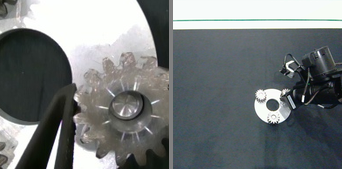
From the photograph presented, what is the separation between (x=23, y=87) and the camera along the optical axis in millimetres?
157

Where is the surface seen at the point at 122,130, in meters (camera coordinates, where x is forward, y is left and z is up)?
(0.101, -0.014, -0.017)

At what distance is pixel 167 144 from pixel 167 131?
0.06 meters

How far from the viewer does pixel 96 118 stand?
0.10m

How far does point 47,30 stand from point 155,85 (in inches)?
2.71

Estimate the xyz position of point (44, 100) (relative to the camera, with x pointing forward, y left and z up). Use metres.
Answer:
(0.155, 0.021, -0.009)

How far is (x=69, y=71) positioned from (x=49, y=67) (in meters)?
0.01

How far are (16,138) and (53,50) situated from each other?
2.02 inches

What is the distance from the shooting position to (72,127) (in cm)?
10.0

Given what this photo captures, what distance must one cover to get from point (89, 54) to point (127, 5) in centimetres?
3.0

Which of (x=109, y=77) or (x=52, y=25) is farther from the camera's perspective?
(x=52, y=25)

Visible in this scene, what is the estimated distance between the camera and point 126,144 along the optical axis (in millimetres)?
101

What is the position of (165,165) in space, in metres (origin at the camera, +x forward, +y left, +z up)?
(0.150, -0.044, -0.044)

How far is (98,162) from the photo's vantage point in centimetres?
15.0

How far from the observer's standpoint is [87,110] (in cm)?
10.2

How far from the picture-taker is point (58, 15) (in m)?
0.14

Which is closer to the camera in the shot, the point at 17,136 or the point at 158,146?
the point at 158,146

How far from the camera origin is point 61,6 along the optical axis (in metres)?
0.14

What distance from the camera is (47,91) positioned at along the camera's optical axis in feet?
0.51

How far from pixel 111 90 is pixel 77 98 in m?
0.01

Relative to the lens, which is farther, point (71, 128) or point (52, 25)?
point (52, 25)
